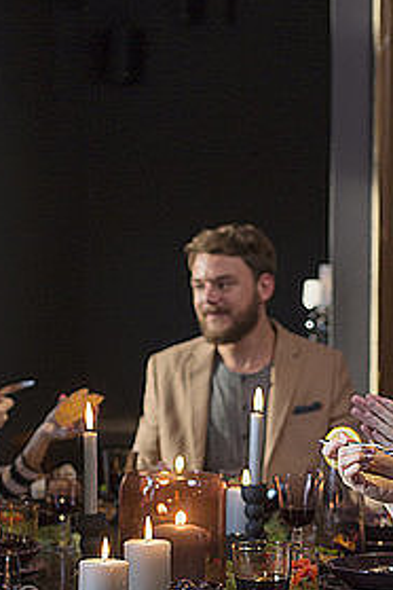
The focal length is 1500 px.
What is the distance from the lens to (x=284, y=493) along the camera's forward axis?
288 cm

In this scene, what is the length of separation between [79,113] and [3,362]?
110 cm

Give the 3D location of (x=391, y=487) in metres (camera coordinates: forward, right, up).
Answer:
(2.35, 0.31, -0.30)

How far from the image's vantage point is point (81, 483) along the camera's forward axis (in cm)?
329

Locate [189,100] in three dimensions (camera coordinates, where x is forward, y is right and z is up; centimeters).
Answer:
(644, -3, 82)

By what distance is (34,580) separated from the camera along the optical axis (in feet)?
9.04

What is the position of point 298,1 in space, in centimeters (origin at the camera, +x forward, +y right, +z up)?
(642, 43, 123)

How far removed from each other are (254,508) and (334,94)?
78.9 inches

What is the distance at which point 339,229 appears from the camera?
454 cm

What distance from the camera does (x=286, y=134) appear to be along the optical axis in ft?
21.1

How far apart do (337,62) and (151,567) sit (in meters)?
2.68

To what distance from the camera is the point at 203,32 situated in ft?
21.2

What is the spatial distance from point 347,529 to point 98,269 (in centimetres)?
343

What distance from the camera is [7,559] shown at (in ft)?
8.52

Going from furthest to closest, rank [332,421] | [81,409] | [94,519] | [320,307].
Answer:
[320,307] → [332,421] → [81,409] → [94,519]

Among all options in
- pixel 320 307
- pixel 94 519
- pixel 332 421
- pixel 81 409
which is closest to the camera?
pixel 94 519

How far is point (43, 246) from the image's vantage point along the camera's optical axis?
642 cm

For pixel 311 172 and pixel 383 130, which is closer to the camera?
pixel 383 130

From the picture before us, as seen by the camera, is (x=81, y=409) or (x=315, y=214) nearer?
(x=81, y=409)

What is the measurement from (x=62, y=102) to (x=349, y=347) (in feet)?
7.77

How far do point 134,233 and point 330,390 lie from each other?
7.48 feet

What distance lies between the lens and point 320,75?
21.1 feet
